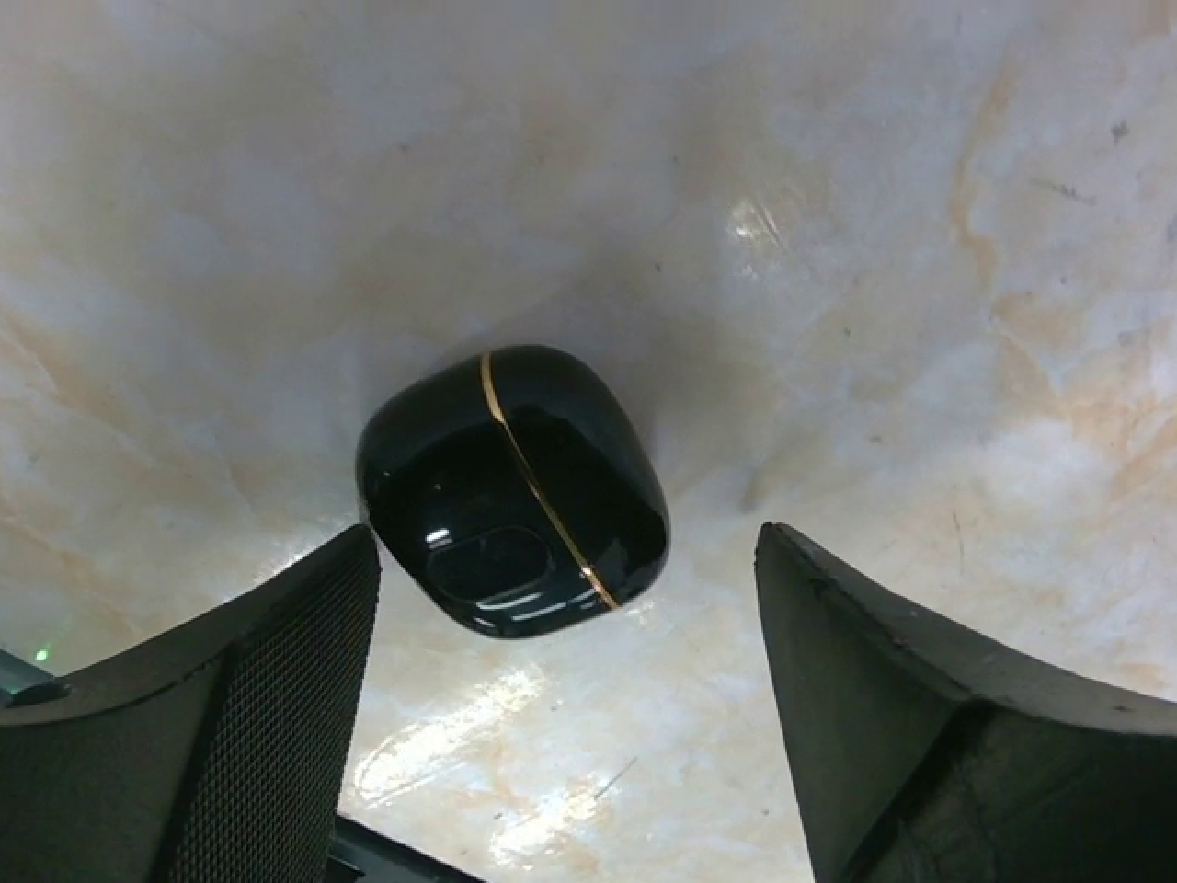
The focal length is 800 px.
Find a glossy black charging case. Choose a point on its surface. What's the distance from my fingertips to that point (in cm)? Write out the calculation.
Where the fingertips would meet: pixel (566, 545), depth ~ 14.9 cm
Glossy black charging case: pixel (506, 479), depth ~ 12.3 cm
Ahead = object depth - fingertip depth = 12.3 - 14.9 = -2.6 cm
Right of the fingertips ~ -0.9 cm
Down from the fingertips ~ -1.4 cm
Distance = sqrt(ahead**2 + right**2 + down**2) = sqrt((-2.6)**2 + (-0.9)**2 + (-1.4)**2) = 3.1 cm
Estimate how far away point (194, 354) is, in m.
0.13
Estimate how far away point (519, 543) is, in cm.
12.8
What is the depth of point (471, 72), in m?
0.11
